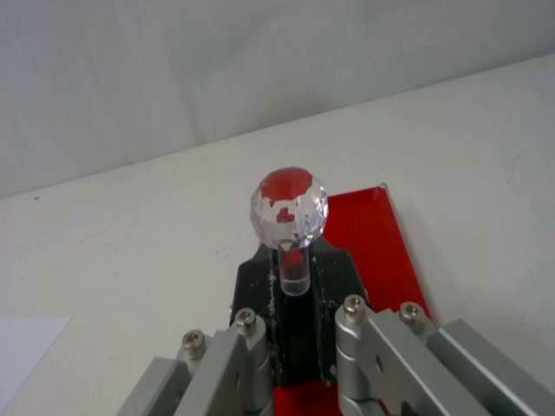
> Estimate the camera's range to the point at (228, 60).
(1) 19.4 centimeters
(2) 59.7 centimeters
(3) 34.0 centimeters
3
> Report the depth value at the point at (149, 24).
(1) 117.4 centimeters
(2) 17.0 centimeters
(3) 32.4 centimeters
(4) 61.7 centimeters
3
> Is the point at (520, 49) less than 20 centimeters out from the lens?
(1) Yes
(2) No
2
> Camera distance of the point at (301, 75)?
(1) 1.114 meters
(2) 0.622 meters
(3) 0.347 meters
3
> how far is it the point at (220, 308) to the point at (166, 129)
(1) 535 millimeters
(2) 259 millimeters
2
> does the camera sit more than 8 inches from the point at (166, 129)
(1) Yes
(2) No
1
